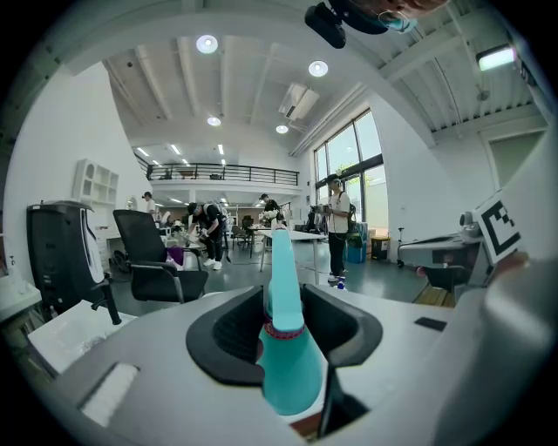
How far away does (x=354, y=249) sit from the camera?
2568 millimetres

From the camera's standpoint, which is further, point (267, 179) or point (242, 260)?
point (267, 179)

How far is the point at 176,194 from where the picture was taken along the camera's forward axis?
16.229 feet

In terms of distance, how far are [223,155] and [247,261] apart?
602.4 centimetres

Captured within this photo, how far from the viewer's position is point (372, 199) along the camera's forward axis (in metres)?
3.23

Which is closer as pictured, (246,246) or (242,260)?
(242,260)

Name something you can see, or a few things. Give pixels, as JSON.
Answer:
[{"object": "spray bottle", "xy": [286, 370]}]

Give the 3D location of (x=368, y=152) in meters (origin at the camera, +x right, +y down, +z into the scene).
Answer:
(2.563, -2.022, 3.173)

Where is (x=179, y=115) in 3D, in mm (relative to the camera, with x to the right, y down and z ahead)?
(-4434, -4621, 3932)

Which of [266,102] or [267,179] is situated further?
[267,179]

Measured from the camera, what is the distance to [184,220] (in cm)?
567.1

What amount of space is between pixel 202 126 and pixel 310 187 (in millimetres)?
5686

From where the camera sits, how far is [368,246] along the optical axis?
2.83 m

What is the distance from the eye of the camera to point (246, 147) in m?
5.55

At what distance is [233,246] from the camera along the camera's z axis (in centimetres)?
388.4

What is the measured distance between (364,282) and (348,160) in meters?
3.83

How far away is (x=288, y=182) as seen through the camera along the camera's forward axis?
626.4 centimetres

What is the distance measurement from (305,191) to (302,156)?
1.82 metres
